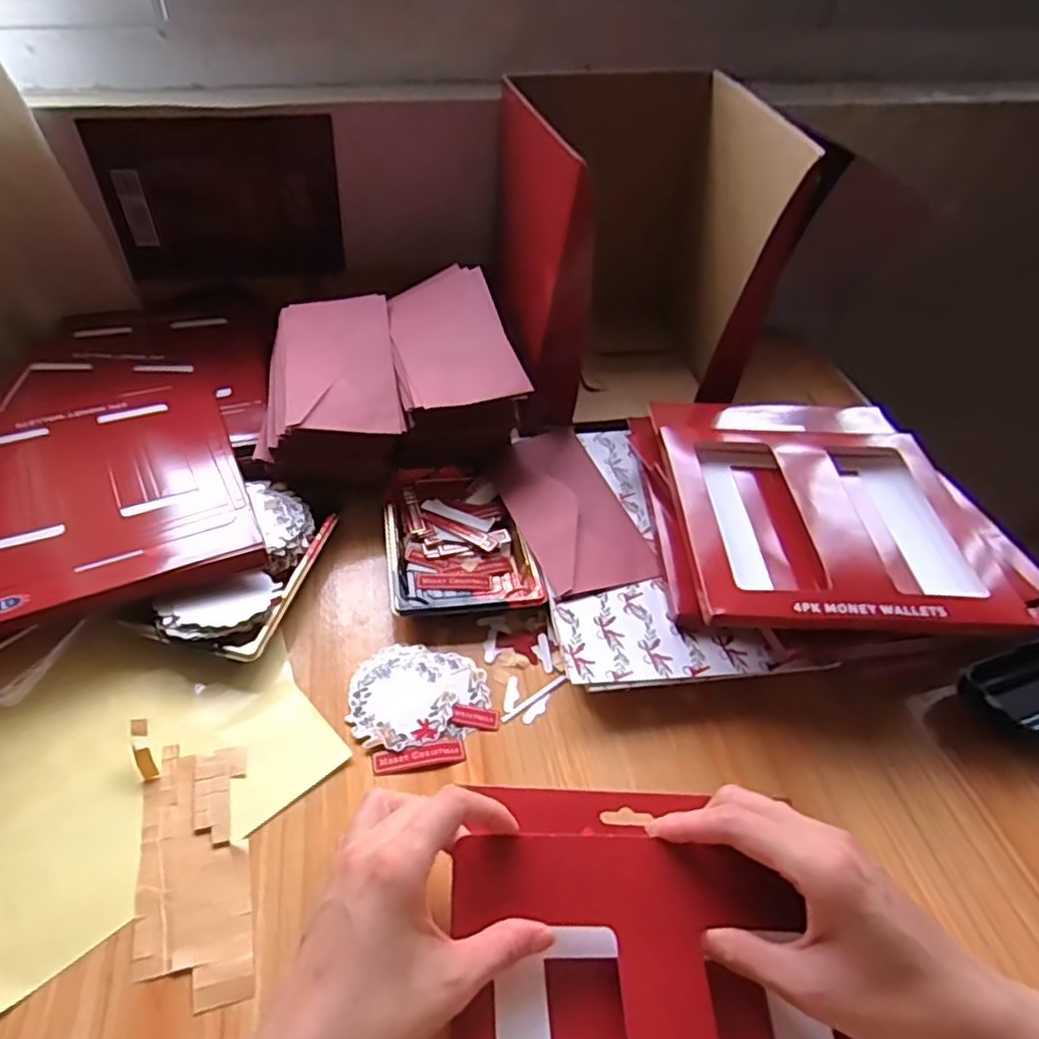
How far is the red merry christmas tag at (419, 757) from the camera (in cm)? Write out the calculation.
Edge pixels: (372, 766), (464, 749)
Real span ~ 5.9 cm
Span in pixels = sqrt((464 - 372)**2 + (766 - 749)**2) = 94 px
Focal length ~ 670 px
Depth = focal length * real span / span in pixels = 670 * 5.9 / 94 = 42.1 cm
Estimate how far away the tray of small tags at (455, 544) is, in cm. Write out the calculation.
Edge pixels: (390, 593), (548, 594)
Real span ~ 12.8 cm
Span in pixels = sqrt((548 - 390)**2 + (594 - 593)**2) = 158 px
Depth = focal length * real span / span in pixels = 670 * 12.8 / 158 = 54.3 cm
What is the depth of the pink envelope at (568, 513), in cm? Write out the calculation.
Edge pixels: (530, 437), (612, 588)
Real span ~ 14.0 cm
Span in pixels = sqrt((612 - 530)**2 + (588 - 437)**2) = 172 px
Depth = focal length * real span / span in pixels = 670 * 14.0 / 172 = 54.5 cm
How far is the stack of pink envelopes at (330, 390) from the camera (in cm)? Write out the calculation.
Edge pixels: (331, 299), (331, 482)
Real span ~ 16.2 cm
Span in pixels = 482 - 299 = 183 px
Depth = focal length * real span / span in pixels = 670 * 16.2 / 183 = 59.3 cm
